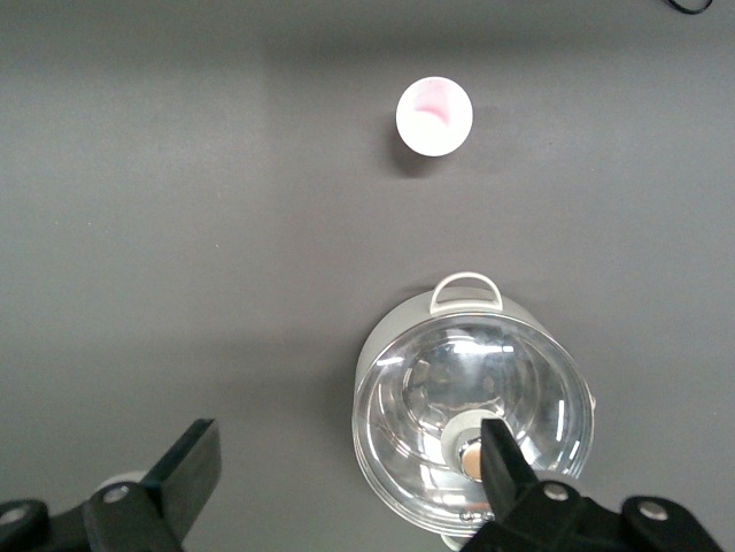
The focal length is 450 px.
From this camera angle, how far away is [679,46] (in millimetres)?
503

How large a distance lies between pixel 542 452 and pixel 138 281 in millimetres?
527

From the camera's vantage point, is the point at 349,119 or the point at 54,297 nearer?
the point at 349,119

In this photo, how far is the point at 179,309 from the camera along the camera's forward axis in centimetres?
56.5

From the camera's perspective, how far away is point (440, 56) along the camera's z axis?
51.2cm

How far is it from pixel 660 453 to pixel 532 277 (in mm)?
296

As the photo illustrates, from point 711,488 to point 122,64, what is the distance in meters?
0.916

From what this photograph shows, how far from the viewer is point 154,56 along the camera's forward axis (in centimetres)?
51.9

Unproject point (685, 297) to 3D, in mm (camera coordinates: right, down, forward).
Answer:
(389, 24, 545)

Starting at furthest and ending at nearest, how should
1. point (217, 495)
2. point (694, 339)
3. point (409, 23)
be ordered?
point (217, 495) > point (694, 339) > point (409, 23)

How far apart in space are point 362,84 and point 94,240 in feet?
1.259

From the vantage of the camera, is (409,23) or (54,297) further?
(54,297)

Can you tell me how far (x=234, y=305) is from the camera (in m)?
0.562

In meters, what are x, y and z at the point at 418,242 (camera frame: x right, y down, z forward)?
(0.058, -0.044, 0.545)

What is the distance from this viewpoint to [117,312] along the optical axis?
22.34 inches

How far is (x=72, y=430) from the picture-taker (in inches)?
23.40

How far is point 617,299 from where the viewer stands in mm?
548

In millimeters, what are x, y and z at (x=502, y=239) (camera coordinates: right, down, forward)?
(160, -46, 541)

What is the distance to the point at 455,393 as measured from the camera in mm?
549

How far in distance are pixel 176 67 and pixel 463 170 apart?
361 millimetres

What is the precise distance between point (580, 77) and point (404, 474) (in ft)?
1.592

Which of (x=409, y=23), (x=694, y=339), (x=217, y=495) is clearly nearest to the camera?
(x=409, y=23)
